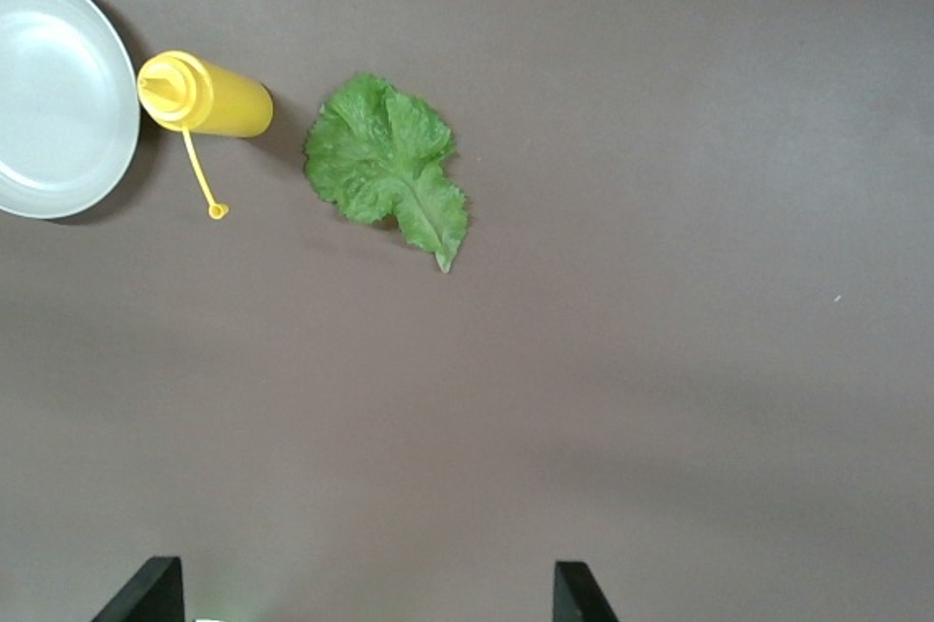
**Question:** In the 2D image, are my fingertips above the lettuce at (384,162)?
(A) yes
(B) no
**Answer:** (B)

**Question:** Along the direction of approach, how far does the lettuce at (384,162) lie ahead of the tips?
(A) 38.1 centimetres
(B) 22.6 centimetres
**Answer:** (A)

